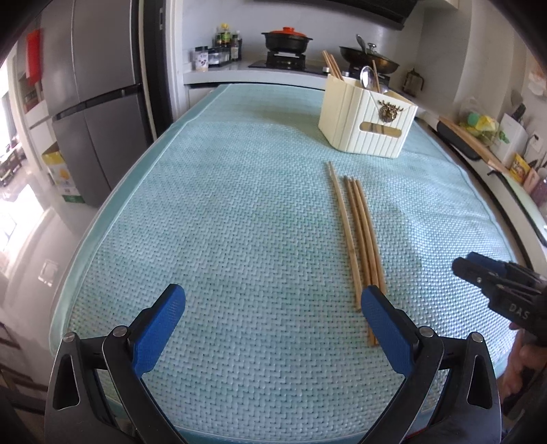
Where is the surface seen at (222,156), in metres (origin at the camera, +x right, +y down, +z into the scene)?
(-0.077, -0.108, 0.309)

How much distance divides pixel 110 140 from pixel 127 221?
94.9 cm

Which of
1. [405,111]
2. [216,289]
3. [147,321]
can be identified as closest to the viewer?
[147,321]

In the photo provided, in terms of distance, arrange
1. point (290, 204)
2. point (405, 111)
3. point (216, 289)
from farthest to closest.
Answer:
point (405, 111)
point (290, 204)
point (216, 289)

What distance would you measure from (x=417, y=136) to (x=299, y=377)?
0.699 m

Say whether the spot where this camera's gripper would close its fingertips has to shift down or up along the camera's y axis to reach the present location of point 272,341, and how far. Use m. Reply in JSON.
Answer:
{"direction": "down", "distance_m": 0.054}

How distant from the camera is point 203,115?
0.423m

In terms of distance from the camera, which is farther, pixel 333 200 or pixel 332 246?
pixel 333 200

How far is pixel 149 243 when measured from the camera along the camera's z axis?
195 millimetres

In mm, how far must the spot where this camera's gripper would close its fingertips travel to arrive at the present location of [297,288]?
56

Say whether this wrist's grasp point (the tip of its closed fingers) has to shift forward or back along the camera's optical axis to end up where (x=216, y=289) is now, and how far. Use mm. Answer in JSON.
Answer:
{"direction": "forward", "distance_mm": 41}

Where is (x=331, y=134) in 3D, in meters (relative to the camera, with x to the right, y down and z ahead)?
(0.109, -0.169, 0.351)

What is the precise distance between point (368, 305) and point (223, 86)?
2.641 feet

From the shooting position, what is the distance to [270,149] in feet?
1.087

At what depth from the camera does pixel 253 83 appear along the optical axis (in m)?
0.665

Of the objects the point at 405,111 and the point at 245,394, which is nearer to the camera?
the point at 245,394

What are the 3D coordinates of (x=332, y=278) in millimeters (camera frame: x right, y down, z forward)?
(57, 49, 187)

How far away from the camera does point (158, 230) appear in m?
0.208

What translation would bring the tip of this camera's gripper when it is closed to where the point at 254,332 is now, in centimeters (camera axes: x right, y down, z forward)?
(-1.3, 4.8, 1.9)

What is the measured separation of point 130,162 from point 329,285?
3.637 feet

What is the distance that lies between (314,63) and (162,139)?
1145 mm

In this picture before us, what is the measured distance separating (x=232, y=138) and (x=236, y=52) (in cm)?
98.4

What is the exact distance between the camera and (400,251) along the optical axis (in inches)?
8.36

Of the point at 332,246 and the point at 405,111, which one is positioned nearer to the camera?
the point at 332,246

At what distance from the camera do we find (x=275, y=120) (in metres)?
0.414

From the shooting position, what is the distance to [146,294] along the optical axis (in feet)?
0.519

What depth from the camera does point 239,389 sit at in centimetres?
11.7
